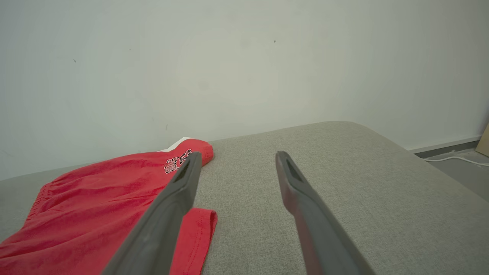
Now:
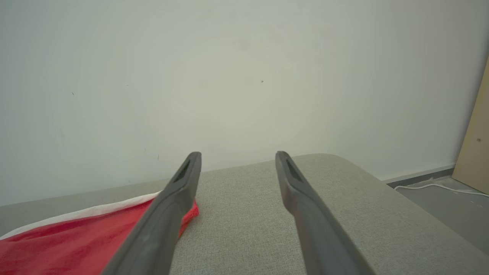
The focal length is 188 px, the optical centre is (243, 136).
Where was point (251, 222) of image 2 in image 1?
[263, 188]
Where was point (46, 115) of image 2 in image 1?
[51, 85]
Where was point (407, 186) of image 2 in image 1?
[427, 158]
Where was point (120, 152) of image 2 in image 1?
[129, 122]
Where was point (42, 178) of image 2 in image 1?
[55, 150]
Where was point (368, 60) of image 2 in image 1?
[396, 15]
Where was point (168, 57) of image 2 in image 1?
[171, 16]
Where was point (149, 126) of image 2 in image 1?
[156, 94]
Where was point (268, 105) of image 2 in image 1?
[281, 69]
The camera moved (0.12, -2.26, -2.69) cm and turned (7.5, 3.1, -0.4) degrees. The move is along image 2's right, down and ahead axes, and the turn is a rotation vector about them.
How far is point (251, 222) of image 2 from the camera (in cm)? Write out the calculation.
In image 1: (263, 188)
Lens distortion: small
Corrected for the turn = (263, 188) rotated by (-7.5, -3.1, 0.4) degrees = (253, 215)
Disparity in y = 215 − 222 = -7 px, too small to triangulate
Depth by eye ≈ 29.2 cm
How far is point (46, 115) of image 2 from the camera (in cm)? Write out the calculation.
In image 1: (51, 85)
Lens distortion: too large to triangulate
Depth by eye ≈ 52.4 cm
